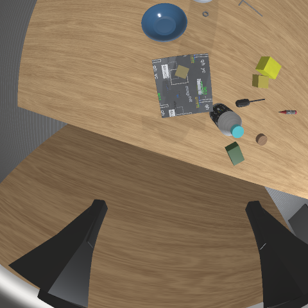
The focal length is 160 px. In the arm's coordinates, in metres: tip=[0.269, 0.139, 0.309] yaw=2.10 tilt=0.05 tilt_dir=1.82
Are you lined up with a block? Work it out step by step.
Block: at (181, 71)
Where the gripper would land: (171, 98)
Gap right in the picture ≈ 0.026 m
Gap up in the picture ≈ 0.075 m
Picture right, in the arm's axes = (cos(yaw), sin(yaw)) = (cos(2.10), sin(2.10)) = (-0.505, 0.863)
Picture up, in the arm's axes = (-sin(yaw), cos(yaw)) = (-0.863, -0.505)
Move = gap right × picture right + gap up × picture up = 0.026 × (-0.505, 0.863) + 0.075 × (-0.863, -0.505) = (-0.078, -0.015) m
New position = tip + move = (0.269, 0.139) + (-0.078, -0.015) = (0.191, 0.124) m
Distance to move = √((-0.078)² + (-0.015)²) = 0.079 m
Lined up (within 0.02 m)? 0.079 ≥ 0.02, so no
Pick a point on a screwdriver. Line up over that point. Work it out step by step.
Screwdriver: at (245, 102)
Where the gripper would land: (171, 98)
Gap right in the picture ≈ 0.231 m
Gap up in the picture ≈ -0.004 m
Picture right, in the arm's axes = (cos(yaw), sin(yaw)) = (cos(2.10), sin(2.10)) = (-0.505, 0.863)
Picture up, in the arm's axes = (-sin(yaw), cos(yaw)) = (-0.863, -0.505)
Move = gap right × picture right + gap up × picture up = 0.231 × (-0.505, 0.863) + (-0.004) × (-0.863, -0.505) = (-0.113, 0.201) m
New position = tip + move = (0.269, 0.139) + (-0.113, 0.201) = (0.156, 0.340) m
Distance to move = √((-0.113)² + 0.201²) = 0.231 m
Lined up already (within 0.02 m)? 0.231 ≥ 0.02, so no
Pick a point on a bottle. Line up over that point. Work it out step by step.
Bottle: at (226, 121)
Where the gripper would land: (171, 98)
Gap right in the picture ≈ 0.133 m
Gap up in the picture ≈ -0.035 m
Picture right, in the arm's axes = (cos(yaw), sin(yaw)) = (cos(2.10), sin(2.10)) = (-0.505, 0.863)
Picture up, in the arm's axes = (-sin(yaw), cos(yaw)) = (-0.863, -0.505)
Move = gap right × picture right + gap up × picture up = 0.133 × (-0.505, 0.863) + (-0.035) × (-0.863, -0.505) = (-0.037, 0.132) m
New position = tip + move = (0.269, 0.139) + (-0.037, 0.132) = (0.232, 0.271) m
Distance to move = √((-0.037)² + 0.132²) = 0.137 m
Lined up already (within 0.02 m)? 0.137 ≥ 0.02, so no
